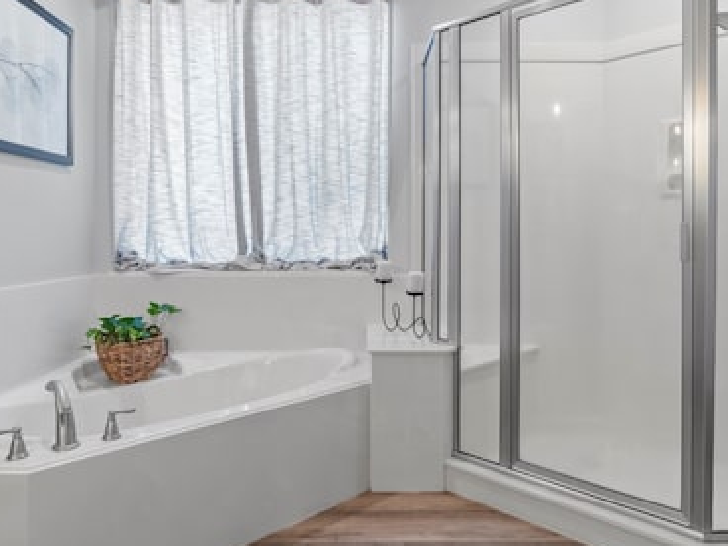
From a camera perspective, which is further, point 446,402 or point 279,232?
point 279,232

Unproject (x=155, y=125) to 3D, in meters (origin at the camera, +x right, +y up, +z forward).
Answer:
(-1.05, 0.74, 3.13)

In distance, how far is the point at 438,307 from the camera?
2713mm

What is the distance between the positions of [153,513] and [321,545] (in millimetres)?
580

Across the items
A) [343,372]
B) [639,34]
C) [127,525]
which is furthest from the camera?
[343,372]

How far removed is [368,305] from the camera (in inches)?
126

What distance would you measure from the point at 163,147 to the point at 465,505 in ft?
7.17

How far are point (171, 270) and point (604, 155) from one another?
2118 mm

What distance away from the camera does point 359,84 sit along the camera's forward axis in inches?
124

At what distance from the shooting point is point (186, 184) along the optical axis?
315cm

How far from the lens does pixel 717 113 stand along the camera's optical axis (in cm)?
184

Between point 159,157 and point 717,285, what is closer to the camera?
point 717,285

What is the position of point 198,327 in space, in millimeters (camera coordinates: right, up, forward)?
(-839, -273, 3210)

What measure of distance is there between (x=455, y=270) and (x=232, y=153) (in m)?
1.31

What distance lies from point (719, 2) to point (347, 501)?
2.14 m

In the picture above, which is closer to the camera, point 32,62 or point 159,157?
point 32,62

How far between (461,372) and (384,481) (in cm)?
54

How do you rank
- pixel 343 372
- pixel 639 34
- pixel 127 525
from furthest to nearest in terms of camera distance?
pixel 343 372 → pixel 639 34 → pixel 127 525

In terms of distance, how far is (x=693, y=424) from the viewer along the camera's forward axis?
1.91 m

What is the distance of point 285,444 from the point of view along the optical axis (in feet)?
7.44

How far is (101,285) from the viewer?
3.17m

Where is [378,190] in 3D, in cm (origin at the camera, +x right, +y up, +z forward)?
(8, 42, 319)

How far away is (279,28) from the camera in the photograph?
3.12 m
